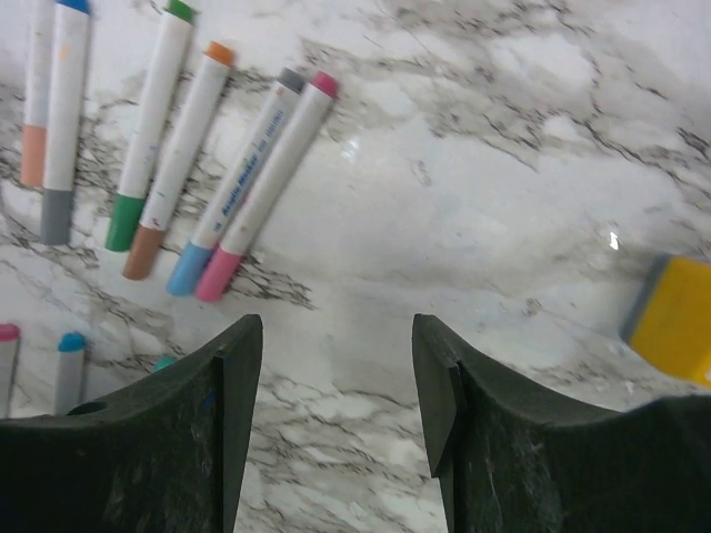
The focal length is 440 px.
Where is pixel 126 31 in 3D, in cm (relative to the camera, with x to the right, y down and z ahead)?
(-11.1, -11.3, 20.7)

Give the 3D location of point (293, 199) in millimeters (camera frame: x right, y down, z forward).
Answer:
(-30, -33, 209)

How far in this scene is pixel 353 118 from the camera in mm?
197

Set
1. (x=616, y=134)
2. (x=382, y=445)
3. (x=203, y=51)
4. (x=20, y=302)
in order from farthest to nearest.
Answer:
1. (x=20, y=302)
2. (x=382, y=445)
3. (x=203, y=51)
4. (x=616, y=134)

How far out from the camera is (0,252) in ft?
0.804

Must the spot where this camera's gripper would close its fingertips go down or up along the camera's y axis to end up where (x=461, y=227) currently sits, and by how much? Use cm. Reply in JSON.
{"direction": "up", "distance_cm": 3.7}

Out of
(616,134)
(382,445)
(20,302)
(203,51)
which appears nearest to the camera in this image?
(616,134)

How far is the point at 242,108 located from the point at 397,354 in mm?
139

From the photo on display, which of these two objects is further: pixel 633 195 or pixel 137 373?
pixel 137 373

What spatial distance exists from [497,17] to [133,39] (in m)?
0.167

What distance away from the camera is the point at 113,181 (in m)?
0.224

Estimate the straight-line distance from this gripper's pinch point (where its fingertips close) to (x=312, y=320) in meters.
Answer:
0.073

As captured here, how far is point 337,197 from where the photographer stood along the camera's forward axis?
0.673 feet

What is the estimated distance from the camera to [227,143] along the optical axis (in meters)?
0.210

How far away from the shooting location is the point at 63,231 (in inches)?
9.05

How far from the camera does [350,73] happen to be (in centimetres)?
19.3

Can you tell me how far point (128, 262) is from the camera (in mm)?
221

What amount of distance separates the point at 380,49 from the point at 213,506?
180 millimetres

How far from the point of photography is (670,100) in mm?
173

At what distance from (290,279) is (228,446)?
0.388 feet

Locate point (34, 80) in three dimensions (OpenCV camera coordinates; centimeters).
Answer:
(-15.6, -9.1, 20.9)

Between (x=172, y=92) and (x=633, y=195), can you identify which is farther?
(x=172, y=92)

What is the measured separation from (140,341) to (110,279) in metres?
0.038

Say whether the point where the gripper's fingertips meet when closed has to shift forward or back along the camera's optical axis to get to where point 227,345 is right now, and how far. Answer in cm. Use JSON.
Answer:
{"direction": "back", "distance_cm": 3.8}

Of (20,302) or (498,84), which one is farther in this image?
(20,302)

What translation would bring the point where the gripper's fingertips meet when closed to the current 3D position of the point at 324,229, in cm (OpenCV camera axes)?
(-0.9, -3.7, 6.0)

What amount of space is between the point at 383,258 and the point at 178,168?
107 millimetres
